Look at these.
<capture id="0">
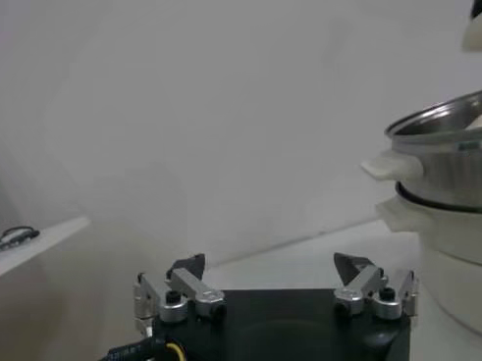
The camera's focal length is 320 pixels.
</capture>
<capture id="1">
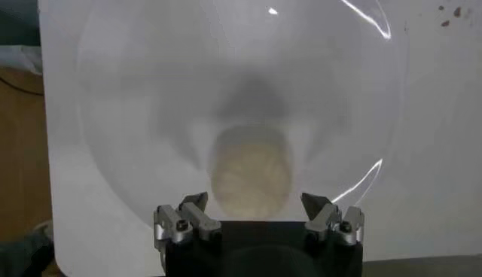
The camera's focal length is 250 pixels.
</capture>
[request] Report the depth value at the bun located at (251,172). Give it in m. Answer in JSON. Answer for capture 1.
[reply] {"result_m": 0.263}
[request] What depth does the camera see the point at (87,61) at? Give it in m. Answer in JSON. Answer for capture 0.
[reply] {"result_m": 0.687}
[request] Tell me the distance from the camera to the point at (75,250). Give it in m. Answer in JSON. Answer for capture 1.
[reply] {"result_m": 0.261}
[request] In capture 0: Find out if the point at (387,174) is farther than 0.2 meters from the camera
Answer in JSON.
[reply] {"result": true}
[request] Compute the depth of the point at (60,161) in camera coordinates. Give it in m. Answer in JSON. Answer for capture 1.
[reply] {"result_m": 0.252}
